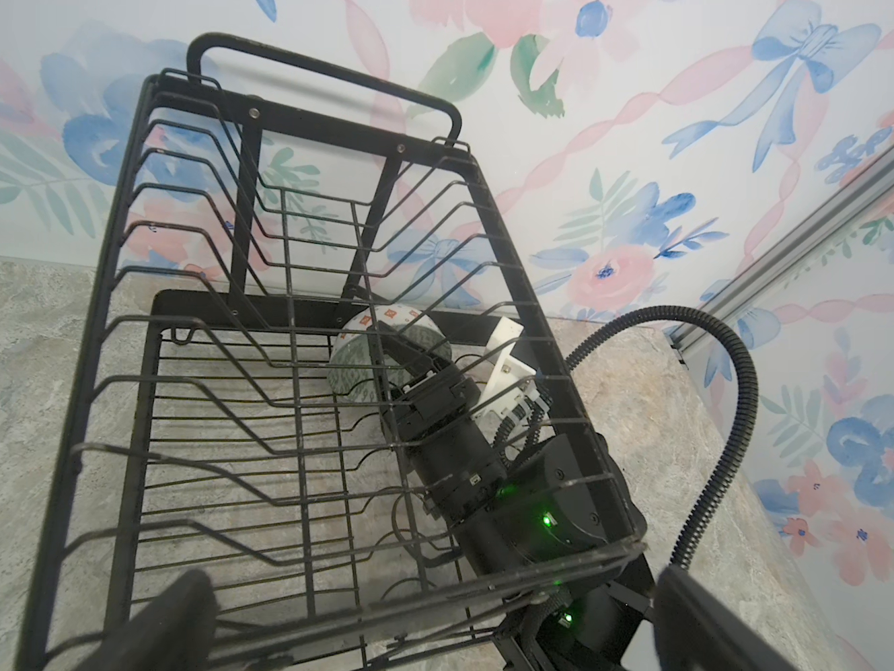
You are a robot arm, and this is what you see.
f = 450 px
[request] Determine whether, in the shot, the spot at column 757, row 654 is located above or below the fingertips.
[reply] below
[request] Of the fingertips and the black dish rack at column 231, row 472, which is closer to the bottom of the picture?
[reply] the fingertips
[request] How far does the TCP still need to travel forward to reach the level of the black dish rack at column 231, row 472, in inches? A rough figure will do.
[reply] 9 in
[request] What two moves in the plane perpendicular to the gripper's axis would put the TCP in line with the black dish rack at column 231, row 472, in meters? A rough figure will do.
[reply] left 0.17 m and down 0.18 m
